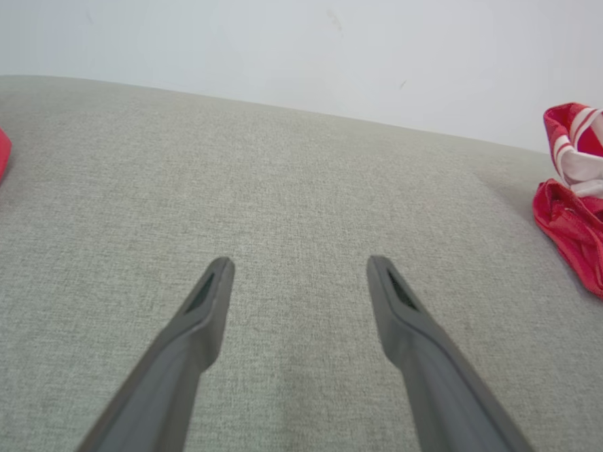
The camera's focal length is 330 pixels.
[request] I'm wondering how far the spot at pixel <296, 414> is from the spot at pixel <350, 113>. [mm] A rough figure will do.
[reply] 637
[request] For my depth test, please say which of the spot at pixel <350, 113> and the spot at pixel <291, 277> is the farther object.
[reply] spot at pixel <350, 113>
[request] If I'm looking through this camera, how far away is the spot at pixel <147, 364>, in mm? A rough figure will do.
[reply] 65
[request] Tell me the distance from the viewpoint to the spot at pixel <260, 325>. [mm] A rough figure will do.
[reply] 163
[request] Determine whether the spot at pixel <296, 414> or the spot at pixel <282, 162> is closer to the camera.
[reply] spot at pixel <296, 414>
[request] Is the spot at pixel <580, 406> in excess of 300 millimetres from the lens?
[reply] no
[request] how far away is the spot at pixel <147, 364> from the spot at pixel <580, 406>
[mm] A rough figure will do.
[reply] 212
